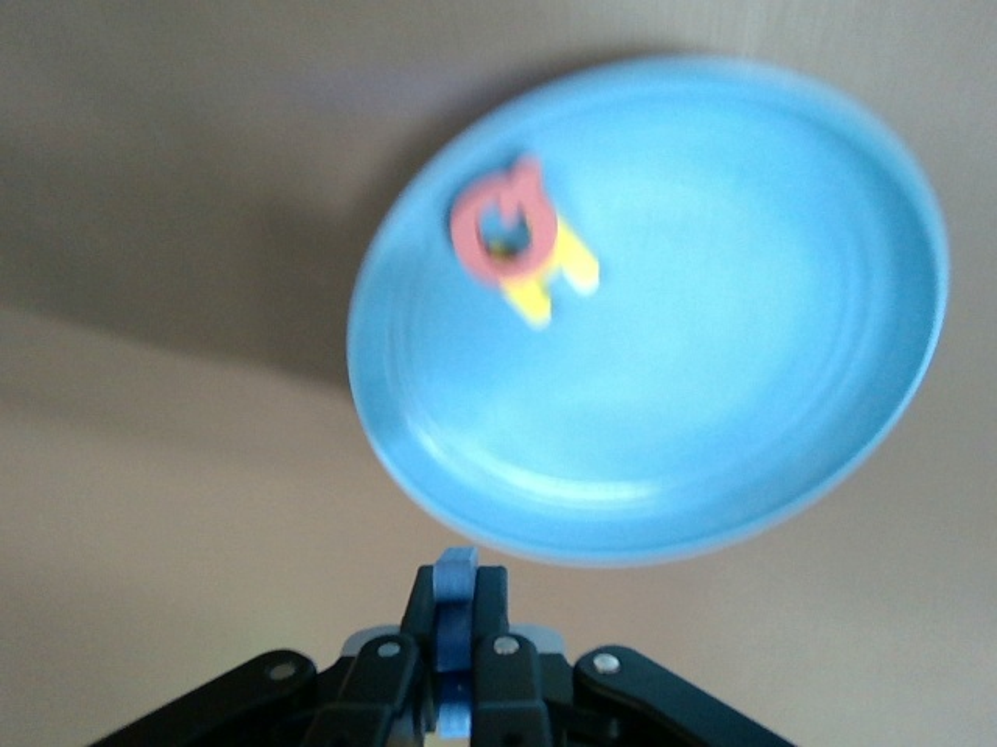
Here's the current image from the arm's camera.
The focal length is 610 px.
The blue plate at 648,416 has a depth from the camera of 24.2 cm.
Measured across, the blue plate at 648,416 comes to 18.9 cm.
